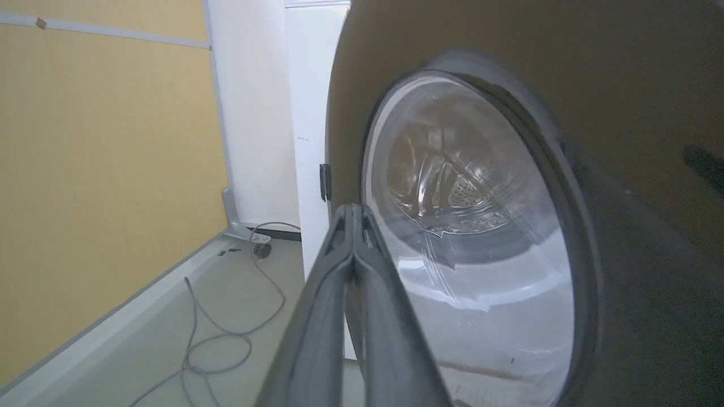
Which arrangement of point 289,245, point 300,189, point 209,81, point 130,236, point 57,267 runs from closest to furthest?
point 300,189
point 57,267
point 130,236
point 209,81
point 289,245

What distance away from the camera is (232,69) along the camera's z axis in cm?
99.2

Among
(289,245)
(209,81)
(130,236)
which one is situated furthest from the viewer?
(289,245)

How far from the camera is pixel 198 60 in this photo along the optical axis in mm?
921

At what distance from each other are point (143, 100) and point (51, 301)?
1.818 ft

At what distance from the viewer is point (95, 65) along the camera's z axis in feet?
2.070

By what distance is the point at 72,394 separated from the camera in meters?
0.591

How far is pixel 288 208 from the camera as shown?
3.834 feet

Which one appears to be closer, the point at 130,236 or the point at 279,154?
the point at 130,236

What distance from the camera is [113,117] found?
69.1 centimetres

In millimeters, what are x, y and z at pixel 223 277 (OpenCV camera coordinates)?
(-494, 297, 1004)

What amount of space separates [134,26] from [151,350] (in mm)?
870

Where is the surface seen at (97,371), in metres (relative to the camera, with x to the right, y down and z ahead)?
(-0.657, 0.441, 0.651)

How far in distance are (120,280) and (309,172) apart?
0.705 m

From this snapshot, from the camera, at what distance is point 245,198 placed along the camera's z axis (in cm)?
119.1

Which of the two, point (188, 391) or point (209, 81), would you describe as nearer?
point (188, 391)

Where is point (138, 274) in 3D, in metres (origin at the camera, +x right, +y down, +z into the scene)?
(-0.659, 0.234, 0.806)

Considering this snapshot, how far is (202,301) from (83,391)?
341 millimetres

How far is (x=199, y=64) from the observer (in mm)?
927

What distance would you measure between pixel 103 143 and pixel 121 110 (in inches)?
3.96

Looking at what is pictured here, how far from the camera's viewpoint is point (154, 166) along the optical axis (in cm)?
82.2

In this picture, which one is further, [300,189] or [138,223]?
[138,223]

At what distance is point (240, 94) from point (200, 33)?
228 millimetres
